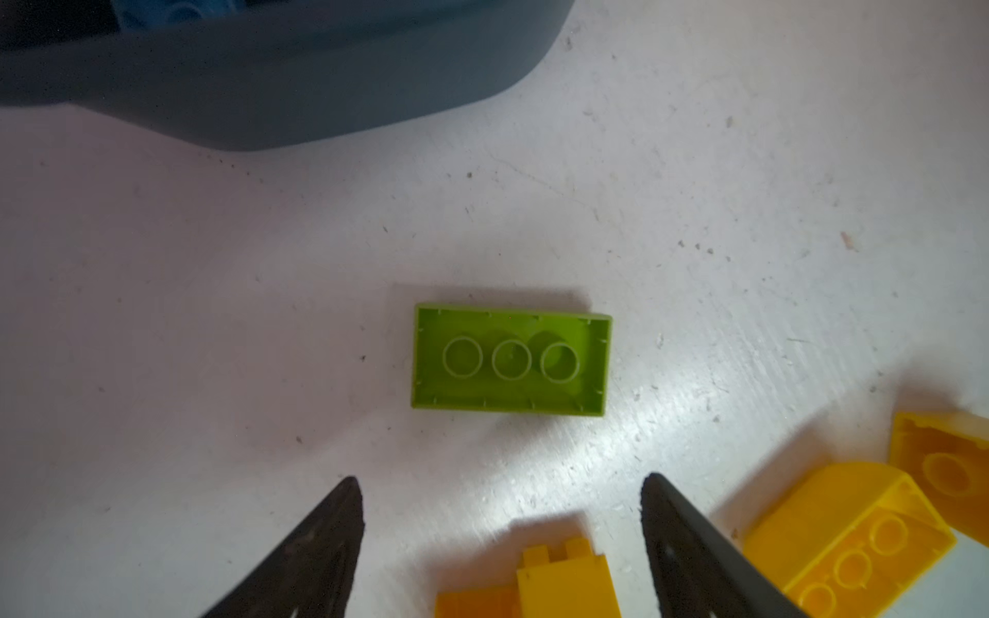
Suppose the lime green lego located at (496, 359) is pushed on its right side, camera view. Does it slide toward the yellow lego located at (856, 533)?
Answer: No
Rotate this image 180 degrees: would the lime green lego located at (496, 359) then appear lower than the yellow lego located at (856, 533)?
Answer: Yes
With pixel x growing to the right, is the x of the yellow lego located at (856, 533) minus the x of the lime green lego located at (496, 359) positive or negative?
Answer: Positive
